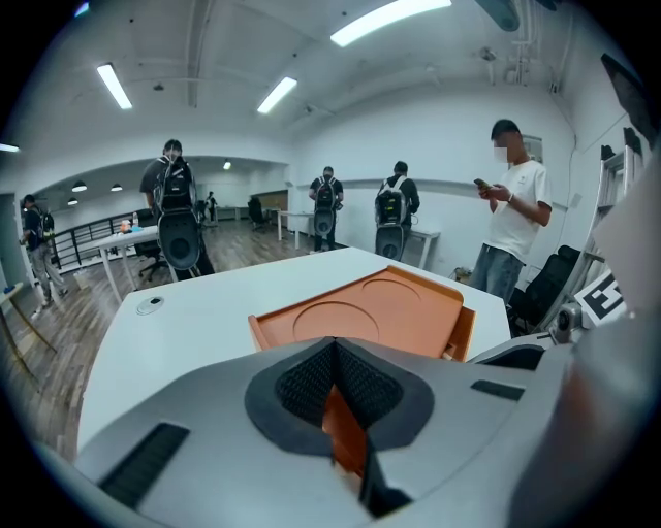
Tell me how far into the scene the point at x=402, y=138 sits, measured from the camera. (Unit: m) 1.92 m
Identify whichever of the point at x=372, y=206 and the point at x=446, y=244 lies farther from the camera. The point at x=372, y=206
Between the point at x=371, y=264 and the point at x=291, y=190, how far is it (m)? 4.45 m
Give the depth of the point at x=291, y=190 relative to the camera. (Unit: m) 4.21 m
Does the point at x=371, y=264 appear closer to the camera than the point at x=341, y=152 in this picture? Yes
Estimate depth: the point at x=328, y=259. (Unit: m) 0.54 m
